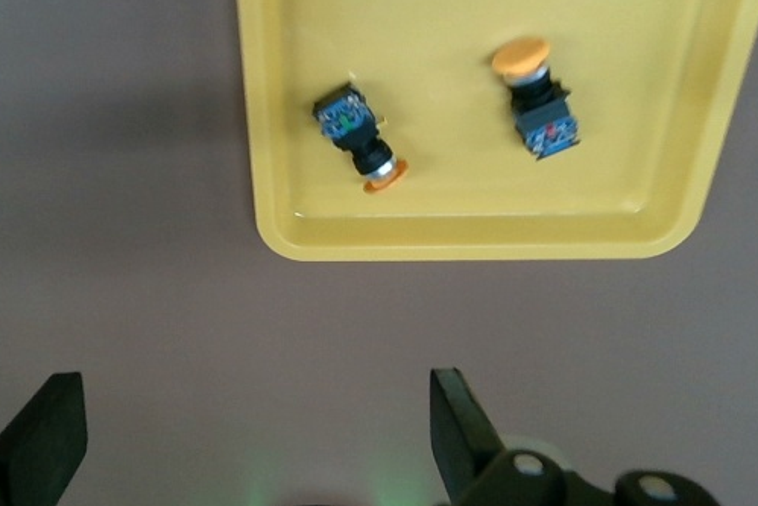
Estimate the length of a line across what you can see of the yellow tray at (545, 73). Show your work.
Physical size ≈ 33.1 cm
Endpoints: (245, 87), (744, 65)
Apparent size = √((744 − 245)² + (87 − 65)²) = 499 px
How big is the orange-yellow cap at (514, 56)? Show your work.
Physical size ≈ 3.6 cm
Endpoints: (494, 56), (547, 56)
Apparent size = 547 − 494 = 53 px
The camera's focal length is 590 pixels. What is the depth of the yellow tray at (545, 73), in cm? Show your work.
Distance from the camera = focal length × physical size / apparent size = 590 × 33.1 / 499 = 39.1 cm
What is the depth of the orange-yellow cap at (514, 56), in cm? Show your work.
Distance from the camera = focal length × physical size / apparent size = 590 × 3.6 / 53 = 40.1 cm
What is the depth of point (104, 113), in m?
0.45
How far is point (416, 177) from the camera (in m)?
0.46
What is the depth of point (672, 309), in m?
0.50
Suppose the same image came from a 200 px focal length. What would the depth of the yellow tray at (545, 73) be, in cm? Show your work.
Distance from the camera = focal length × physical size / apparent size = 200 × 33.1 / 499 = 13.3 cm
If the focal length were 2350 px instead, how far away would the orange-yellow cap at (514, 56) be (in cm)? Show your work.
Distance from the camera = focal length × physical size / apparent size = 2350 × 3.6 / 53 = 159.6 cm
